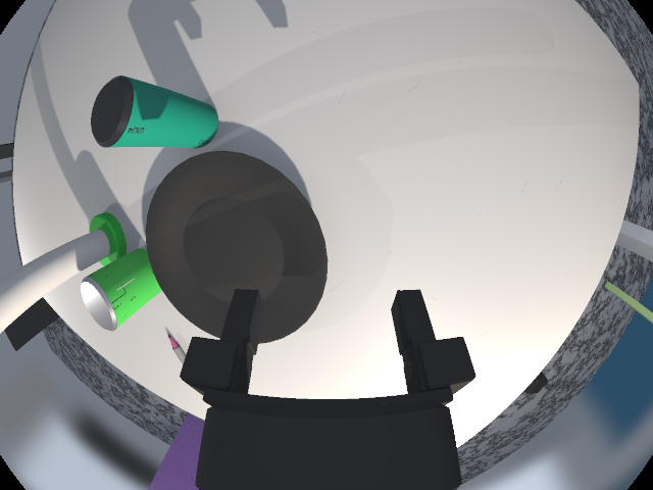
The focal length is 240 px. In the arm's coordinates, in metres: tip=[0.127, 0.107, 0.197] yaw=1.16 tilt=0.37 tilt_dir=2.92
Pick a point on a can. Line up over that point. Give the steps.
Can: at (150, 116)
Spot straight below the gripper: (336, 228)
Error right in the picture ≈ -0.129 m
Error up in the picture ≈ 0.110 m
Picture right, in the arm's axes = (cos(yaw), sin(yaw)) = (cos(1.16), sin(1.16)) = (0.399, 0.917)
Picture up, in the arm's axes = (-sin(yaw), cos(yaw)) = (-0.917, 0.399)
Move = error right * picture right + error up * picture up = -0.129 * (0.399, 0.917) + 0.110 * (-0.917, 0.399) = (-0.152, -0.074) m
Goal = tip + move = (0.127, 0.107) + (-0.152, -0.074) = (-0.025, 0.033) m
Distance to move = sqrt((-0.152)^2 + (-0.074)^2) = 0.169 m
Lined up before moving (within 0.02 m)? 0.169 >= 0.02, so no
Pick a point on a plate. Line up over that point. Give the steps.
Plate: at (236, 242)
Spot straight below the gripper: (336, 228)
Error right in the picture ≈ -0.112 m
Error up in the picture ≈ -0.017 m
Picture right, in the arm's axes = (cos(yaw), sin(yaw)) = (cos(1.16), sin(1.16)) = (0.399, 0.917)
Picture up, in the arm's axes = (-sin(yaw), cos(yaw)) = (-0.917, 0.399)
Move = error right * picture right + error up * picture up = -0.112 * (0.399, 0.917) + (-0.017) * (-0.917, 0.399) = (-0.029, -0.109) m
Goal = tip + move = (0.127, 0.107) + (-0.029, -0.109) = (0.098, -0.002) m
Distance to move = sqrt((-0.029)^2 + (-0.109)^2) = 0.113 m
Lined up before moving (within 0.02 m)? 0.113 >= 0.02, so no
